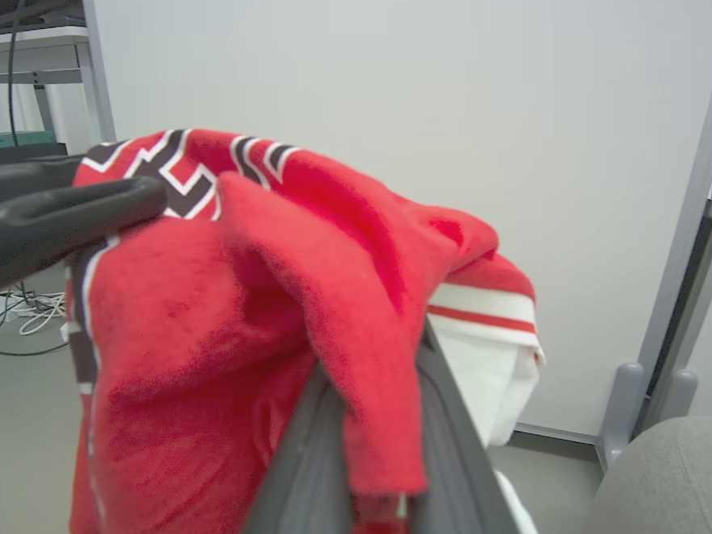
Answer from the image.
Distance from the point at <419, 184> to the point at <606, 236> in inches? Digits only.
11.4
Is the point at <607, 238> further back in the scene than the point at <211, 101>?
no
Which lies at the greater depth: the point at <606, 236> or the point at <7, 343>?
point at <7, 343>
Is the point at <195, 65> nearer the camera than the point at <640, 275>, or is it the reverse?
point at <640, 275>
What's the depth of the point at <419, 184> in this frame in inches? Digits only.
24.4
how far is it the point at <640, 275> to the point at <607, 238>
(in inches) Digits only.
3.1
